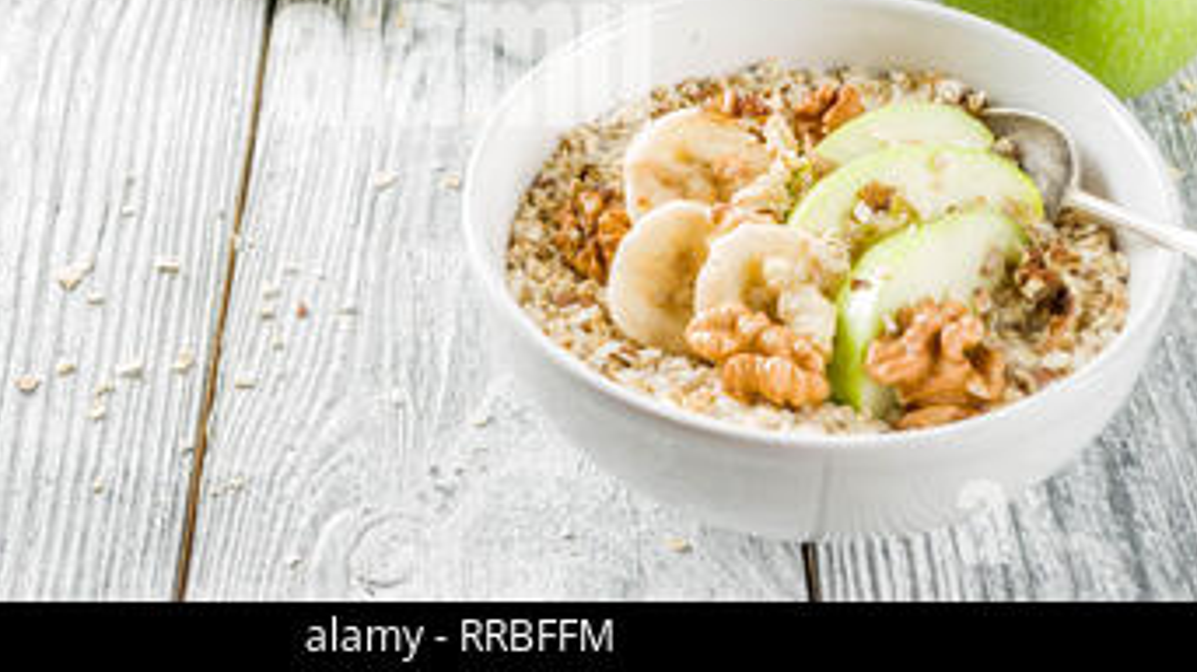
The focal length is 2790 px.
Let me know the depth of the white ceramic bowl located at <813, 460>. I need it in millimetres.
597 mm
